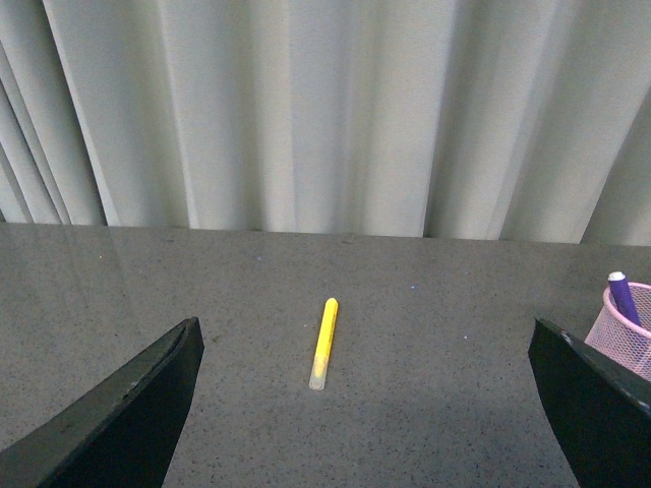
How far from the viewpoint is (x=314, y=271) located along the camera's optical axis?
58.0 centimetres

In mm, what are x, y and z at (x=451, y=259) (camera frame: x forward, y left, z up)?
(624, -192, -16)

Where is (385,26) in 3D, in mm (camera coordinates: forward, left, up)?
(513, -75, 284)

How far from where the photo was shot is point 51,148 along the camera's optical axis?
1.904 feet

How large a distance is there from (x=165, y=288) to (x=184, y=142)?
0.685 feet

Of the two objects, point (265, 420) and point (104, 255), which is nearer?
point (265, 420)

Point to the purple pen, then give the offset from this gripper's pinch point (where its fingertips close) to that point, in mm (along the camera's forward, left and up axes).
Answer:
[622,297], offset (296, -284, -26)

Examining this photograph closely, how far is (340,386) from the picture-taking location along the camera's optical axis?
40.9 cm

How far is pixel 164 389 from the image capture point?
0.08 metres

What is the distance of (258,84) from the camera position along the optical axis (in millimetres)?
558

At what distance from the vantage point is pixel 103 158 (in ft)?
1.93

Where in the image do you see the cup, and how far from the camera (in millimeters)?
[628, 342], 379 millimeters

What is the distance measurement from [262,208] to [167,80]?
0.23 metres

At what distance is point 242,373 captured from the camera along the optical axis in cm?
41.8

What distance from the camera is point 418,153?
1.956 ft

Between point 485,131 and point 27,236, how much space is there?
2.355ft

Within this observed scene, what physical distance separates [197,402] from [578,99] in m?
0.63

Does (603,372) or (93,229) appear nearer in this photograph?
(603,372)

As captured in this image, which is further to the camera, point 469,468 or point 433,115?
point 433,115
